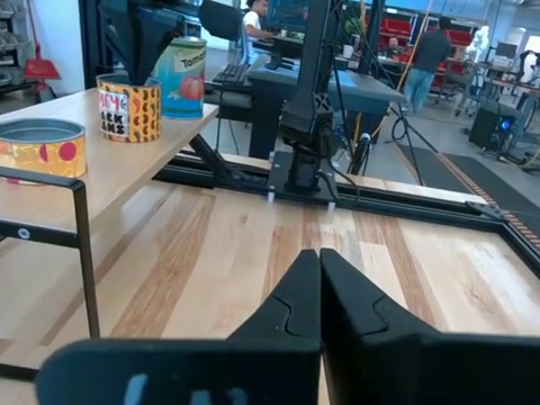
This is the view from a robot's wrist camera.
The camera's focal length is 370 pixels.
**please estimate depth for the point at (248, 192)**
65.5 centimetres

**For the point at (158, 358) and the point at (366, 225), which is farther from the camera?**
the point at (366, 225)

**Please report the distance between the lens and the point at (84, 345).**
3.5 centimetres

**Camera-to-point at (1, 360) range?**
30.7 centimetres

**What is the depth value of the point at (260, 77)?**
101.1 centimetres

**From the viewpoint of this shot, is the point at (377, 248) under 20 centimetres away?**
no

